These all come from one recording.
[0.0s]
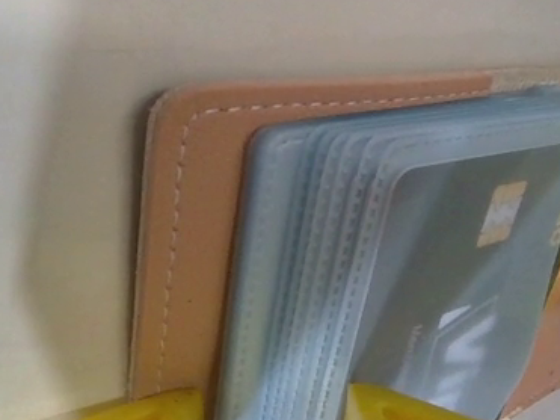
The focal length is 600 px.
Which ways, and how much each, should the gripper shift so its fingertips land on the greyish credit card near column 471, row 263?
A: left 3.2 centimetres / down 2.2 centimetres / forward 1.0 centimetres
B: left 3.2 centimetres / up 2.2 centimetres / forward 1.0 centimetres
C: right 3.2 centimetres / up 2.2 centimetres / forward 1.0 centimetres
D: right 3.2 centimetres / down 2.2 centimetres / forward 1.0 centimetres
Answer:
C
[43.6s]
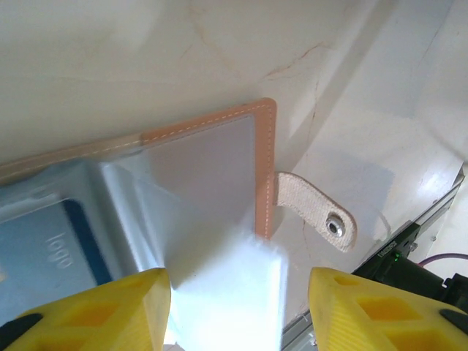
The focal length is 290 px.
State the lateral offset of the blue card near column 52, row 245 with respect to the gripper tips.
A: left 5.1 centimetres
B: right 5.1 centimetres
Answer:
A
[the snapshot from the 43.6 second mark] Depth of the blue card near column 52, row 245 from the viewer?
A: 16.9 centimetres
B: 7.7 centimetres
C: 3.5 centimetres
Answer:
B
